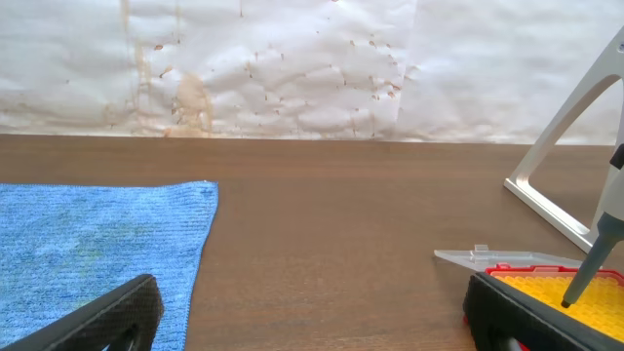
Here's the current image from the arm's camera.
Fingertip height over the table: 16.6 centimeters
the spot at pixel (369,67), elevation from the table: 14.0 centimeters
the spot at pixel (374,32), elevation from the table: 19.7 centimeters
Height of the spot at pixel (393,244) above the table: 0.0 centimeters
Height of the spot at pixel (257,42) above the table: 17.1 centimeters
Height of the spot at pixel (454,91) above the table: 10.4 centimeters
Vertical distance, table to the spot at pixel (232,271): 0.0 centimeters
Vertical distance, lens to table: 24.5 centimeters
